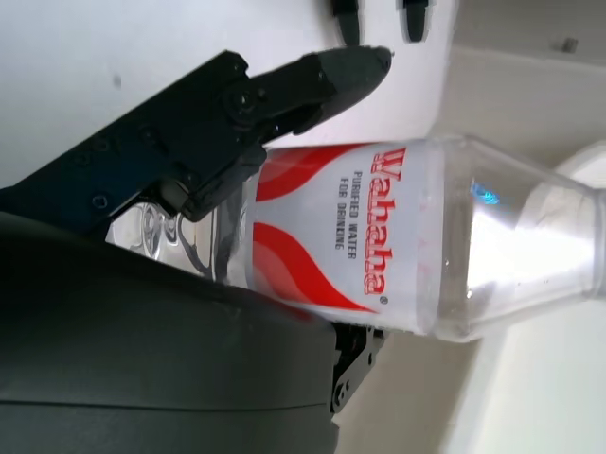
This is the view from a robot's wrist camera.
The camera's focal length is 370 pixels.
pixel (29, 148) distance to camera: 163 mm
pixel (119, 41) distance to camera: 180 mm
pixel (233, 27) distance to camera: 240 mm
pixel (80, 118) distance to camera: 177 mm
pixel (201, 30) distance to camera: 219 mm
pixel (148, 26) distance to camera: 189 mm
